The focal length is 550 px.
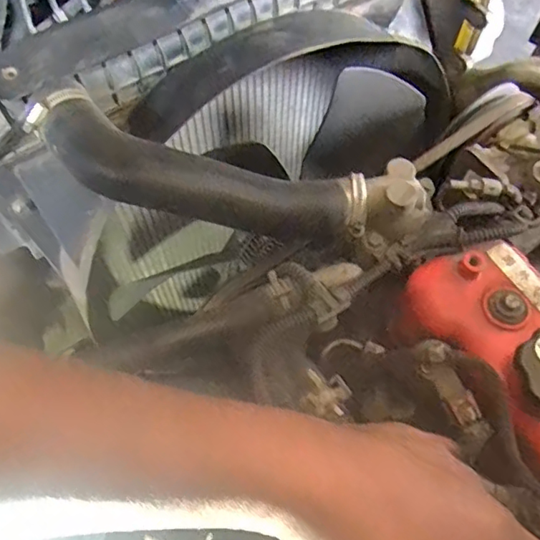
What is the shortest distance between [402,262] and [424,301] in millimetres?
37

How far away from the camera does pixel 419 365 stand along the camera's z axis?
1.122 ft

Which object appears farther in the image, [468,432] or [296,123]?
[296,123]

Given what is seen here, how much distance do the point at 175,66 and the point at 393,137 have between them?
0.874 feet

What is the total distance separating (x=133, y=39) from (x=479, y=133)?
0.330m

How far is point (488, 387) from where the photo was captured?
330 millimetres

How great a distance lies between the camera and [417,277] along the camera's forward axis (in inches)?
15.68

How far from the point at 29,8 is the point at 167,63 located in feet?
2.196

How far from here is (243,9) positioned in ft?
1.588

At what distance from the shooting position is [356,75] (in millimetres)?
529

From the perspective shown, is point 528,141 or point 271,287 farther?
point 528,141

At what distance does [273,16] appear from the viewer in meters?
0.506

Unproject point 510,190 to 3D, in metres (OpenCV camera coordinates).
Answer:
(0.188, -0.062, 0.428)

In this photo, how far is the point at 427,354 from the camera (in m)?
0.339

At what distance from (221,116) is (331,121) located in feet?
0.507

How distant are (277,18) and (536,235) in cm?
30.4

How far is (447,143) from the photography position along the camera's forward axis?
0.522 metres

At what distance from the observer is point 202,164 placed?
1.323 feet

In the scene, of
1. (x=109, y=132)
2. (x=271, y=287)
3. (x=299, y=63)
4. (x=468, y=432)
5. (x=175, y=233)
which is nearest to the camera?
(x=468, y=432)

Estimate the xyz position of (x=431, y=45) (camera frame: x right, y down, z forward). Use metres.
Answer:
(0.178, -0.248, 0.604)

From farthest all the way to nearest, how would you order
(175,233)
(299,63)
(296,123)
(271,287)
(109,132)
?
(175,233) > (296,123) > (299,63) > (109,132) > (271,287)

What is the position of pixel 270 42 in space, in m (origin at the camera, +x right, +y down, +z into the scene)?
(0.000, -0.201, 0.483)
